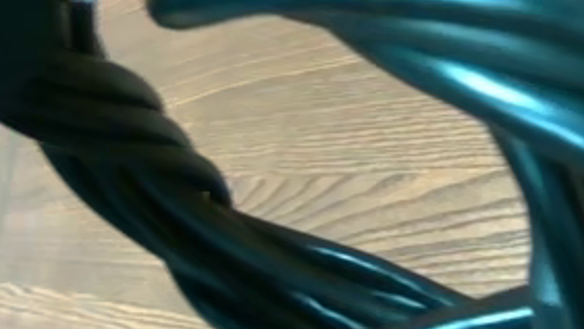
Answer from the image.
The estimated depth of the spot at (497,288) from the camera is 393 mm.
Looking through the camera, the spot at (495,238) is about 403 mm away.
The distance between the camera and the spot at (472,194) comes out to 423 mm.
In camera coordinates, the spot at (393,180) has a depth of 473 mm.
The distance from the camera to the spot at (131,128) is 102 mm.
